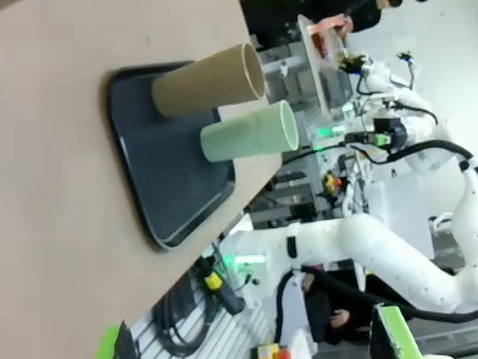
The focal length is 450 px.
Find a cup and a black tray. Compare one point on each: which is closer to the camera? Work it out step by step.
Cup: pixel (227, 77), depth ≈ 60.7 cm
Black tray: pixel (178, 187), depth ≈ 68.9 cm
Compare the depths: 60.7 < 68.9
Closer: cup
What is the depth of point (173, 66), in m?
0.741
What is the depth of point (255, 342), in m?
1.201
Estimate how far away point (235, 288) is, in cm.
108.9
